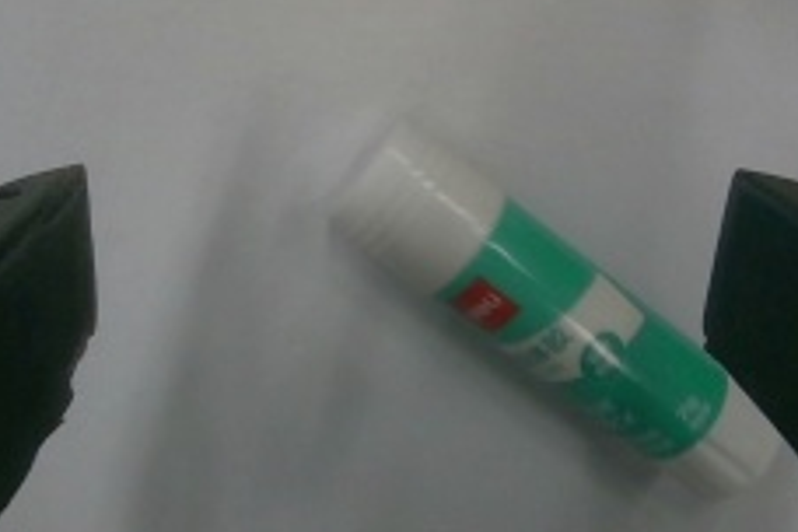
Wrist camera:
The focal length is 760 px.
how wide the green-and-white glue stick is?
0.9 in.

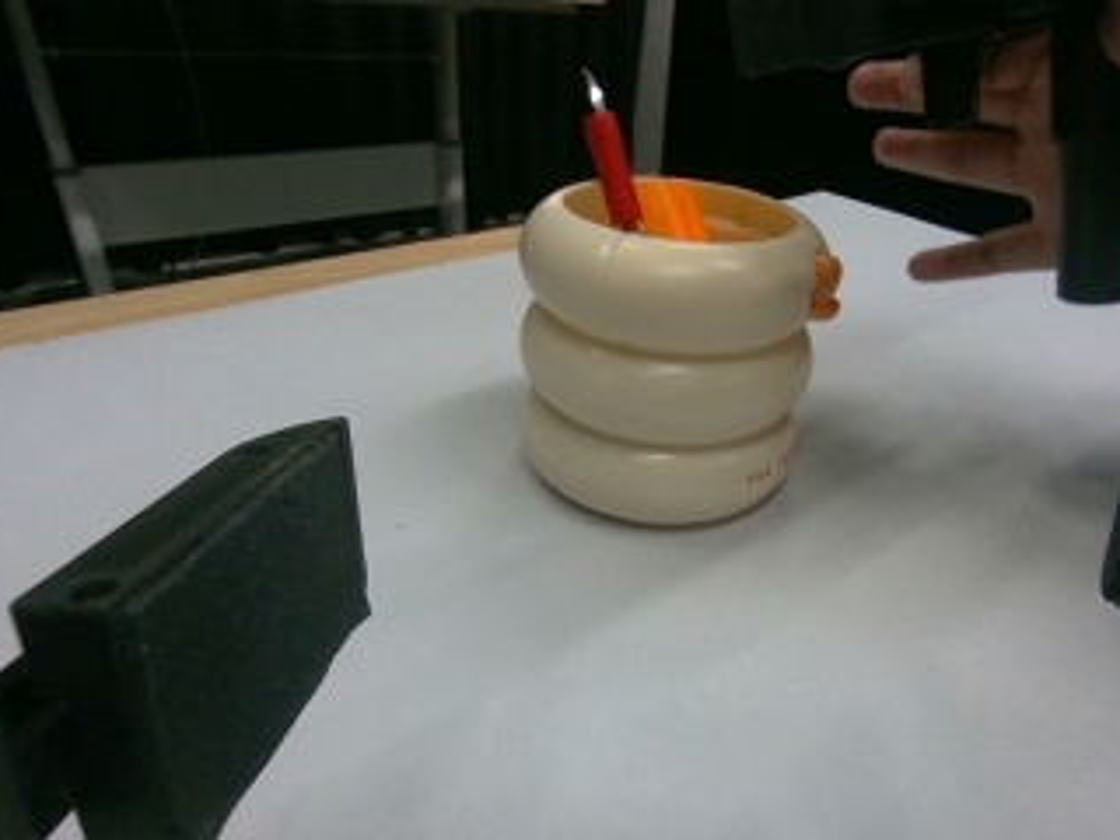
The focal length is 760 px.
how wide the cream ringed pen holder is?
3.8 in.

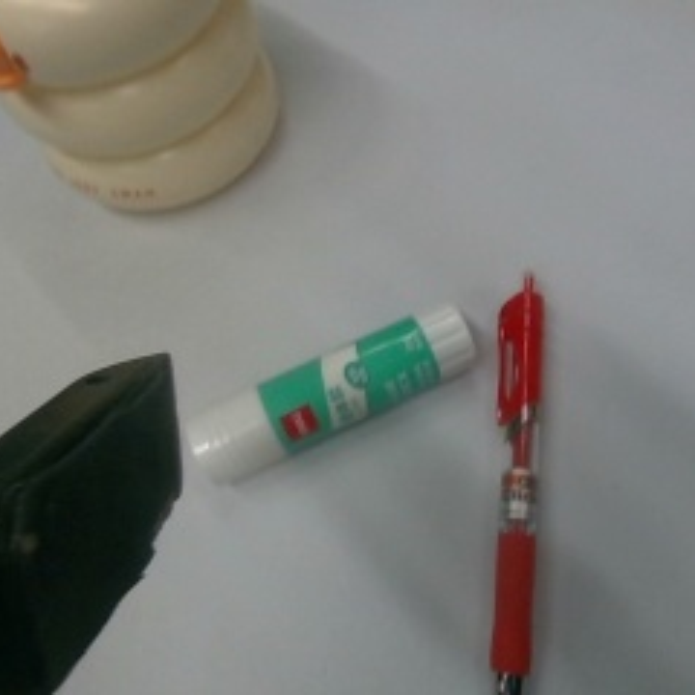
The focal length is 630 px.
how wide the glue stick is?
0.9 in.

